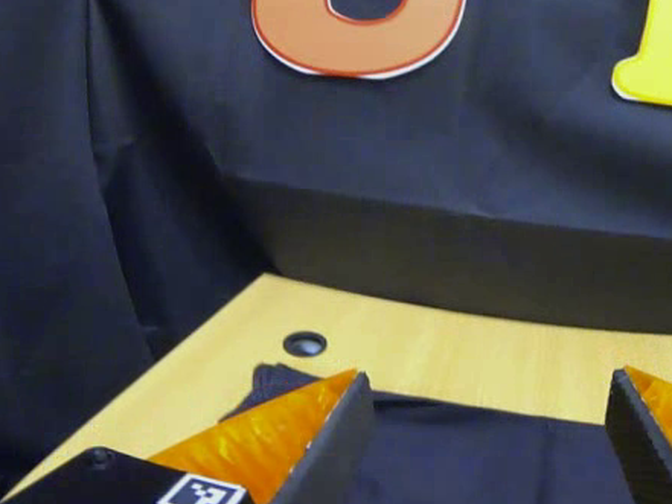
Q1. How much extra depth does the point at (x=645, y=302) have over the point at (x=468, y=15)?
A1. My estimate is 8.8 cm.

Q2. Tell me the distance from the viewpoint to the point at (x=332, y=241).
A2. Maybe 63.5 cm.

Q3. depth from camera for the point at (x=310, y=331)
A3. The depth is 60.8 cm.

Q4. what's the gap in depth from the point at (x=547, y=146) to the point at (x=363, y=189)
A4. About 10.5 cm.

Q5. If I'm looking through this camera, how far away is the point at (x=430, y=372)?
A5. The depth is 53.1 cm.

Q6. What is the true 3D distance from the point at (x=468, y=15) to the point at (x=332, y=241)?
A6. 35.3 cm

